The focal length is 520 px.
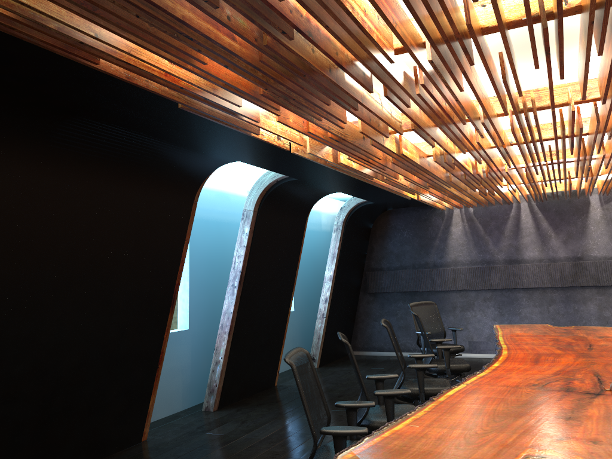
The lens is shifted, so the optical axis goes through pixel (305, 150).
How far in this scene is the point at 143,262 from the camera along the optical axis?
5.55m

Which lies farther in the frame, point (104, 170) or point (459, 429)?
point (104, 170)

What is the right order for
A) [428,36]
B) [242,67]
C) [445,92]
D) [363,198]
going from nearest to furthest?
[428,36] < [242,67] < [445,92] < [363,198]

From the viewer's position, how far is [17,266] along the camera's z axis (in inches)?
169

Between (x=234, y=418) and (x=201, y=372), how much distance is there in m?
1.19

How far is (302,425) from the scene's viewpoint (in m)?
6.21

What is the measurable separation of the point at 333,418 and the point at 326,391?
5.15ft

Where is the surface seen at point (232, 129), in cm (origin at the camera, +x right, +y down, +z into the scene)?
(-66, -19, 473)

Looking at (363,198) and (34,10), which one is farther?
(363,198)

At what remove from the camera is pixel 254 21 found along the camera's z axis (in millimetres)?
2478

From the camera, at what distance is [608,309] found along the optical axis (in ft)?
31.1

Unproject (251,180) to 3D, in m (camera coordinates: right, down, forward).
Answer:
(-1.00, 0.54, 9.74)

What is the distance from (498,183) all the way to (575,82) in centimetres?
334

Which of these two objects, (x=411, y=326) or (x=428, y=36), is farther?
(x=411, y=326)

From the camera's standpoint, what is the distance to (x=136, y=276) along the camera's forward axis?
18.0 feet

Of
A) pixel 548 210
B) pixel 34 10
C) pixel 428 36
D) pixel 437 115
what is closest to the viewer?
pixel 34 10

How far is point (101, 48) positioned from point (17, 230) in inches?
91.6

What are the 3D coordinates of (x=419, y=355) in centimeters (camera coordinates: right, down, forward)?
(126, 227, 581)

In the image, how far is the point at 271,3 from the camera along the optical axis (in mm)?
2347

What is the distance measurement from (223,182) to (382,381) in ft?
16.0

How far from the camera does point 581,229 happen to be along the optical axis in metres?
9.90

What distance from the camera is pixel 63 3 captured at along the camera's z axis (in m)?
2.26

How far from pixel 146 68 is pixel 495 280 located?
924cm
